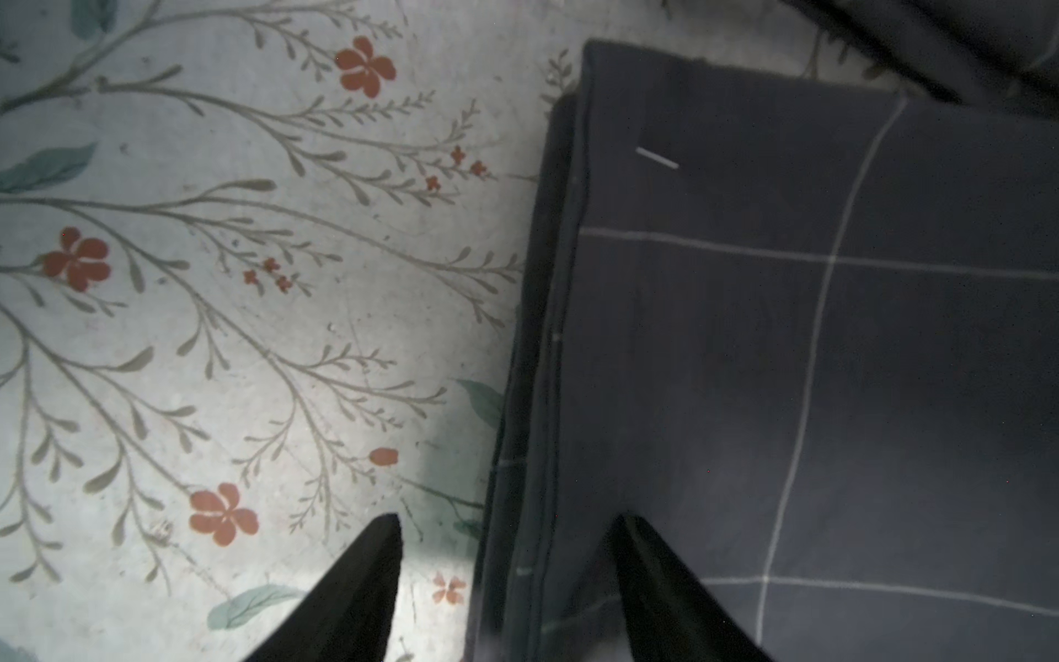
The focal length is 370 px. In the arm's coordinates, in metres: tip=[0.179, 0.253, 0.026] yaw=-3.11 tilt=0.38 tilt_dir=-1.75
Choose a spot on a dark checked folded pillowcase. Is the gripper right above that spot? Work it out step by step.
Dark checked folded pillowcase: pixel (803, 343)
Spot straight below the gripper: (516, 536)
Gap right in the picture ≈ 0.073 m
Gap up in the picture ≈ 0.047 m
Picture right, in the arm's axes = (cos(yaw), sin(yaw)) = (cos(-3.11), sin(-3.11)) = (-1.000, -0.032)
Picture up, in the arm's axes = (-sin(yaw), cos(yaw)) = (0.032, -1.000)
Move = gap right * picture right + gap up * picture up = 0.073 * (-1.000, -0.032) + 0.047 * (0.032, -1.000) = (-0.071, -0.049) m
Target = tip + move = (0.179, 0.253) + (-0.071, -0.049) = (0.108, 0.204) m
Distance to move = sqrt((-0.071)^2 + (-0.049)^2) = 0.086 m
Lined up (within 0.02 m)? 0.086 >= 0.02, so no
